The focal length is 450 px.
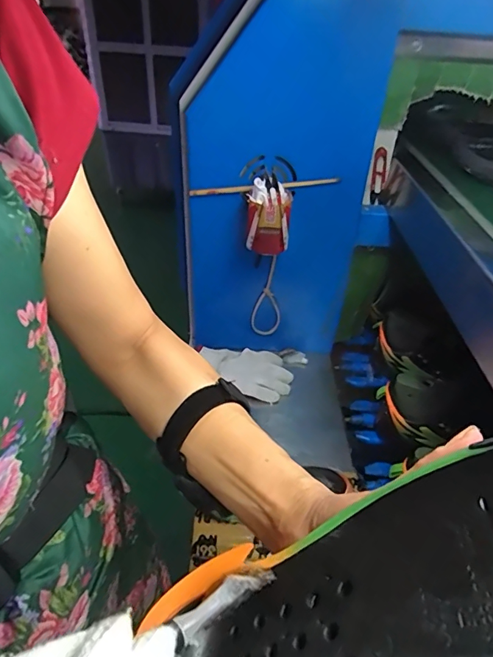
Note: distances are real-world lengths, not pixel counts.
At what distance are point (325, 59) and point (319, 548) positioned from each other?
2.060 feet

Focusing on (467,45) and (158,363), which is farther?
(467,45)

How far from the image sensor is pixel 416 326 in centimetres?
82.2

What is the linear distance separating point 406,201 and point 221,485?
57.9 centimetres

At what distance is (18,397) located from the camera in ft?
0.708

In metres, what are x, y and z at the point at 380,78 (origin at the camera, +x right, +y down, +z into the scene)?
(0.191, -0.356, 0.636)

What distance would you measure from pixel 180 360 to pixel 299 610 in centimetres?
20.1

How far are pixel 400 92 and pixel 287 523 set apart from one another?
25.29 inches

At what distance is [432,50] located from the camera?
0.627 meters

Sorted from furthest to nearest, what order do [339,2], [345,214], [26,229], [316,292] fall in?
1. [316,292]
2. [345,214]
3. [339,2]
4. [26,229]

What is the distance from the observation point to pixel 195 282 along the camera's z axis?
824mm

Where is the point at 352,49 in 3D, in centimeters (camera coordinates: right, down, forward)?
(14.5, -38.1, 61.0)

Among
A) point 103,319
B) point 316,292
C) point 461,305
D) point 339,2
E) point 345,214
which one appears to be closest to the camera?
point 103,319

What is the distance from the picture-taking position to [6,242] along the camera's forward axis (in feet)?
0.704

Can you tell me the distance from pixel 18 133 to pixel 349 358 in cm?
81.5

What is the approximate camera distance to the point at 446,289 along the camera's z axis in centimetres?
50.2

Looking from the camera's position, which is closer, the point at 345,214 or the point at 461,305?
the point at 461,305

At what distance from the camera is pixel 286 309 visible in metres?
0.876

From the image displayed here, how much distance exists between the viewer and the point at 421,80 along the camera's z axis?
0.643m

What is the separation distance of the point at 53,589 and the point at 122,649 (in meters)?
0.157

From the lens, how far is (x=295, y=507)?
0.267 m

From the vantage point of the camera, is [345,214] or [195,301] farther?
[195,301]

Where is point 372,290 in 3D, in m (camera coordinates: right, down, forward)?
(0.250, -0.076, 0.883)
